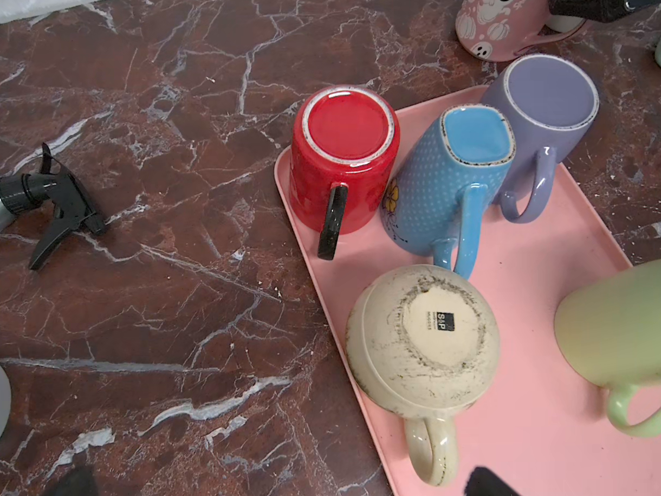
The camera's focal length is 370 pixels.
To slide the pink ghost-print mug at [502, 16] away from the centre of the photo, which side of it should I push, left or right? Left.
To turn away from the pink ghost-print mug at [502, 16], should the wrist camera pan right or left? Left.
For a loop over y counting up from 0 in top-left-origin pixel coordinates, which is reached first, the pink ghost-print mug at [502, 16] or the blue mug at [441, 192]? The pink ghost-print mug.
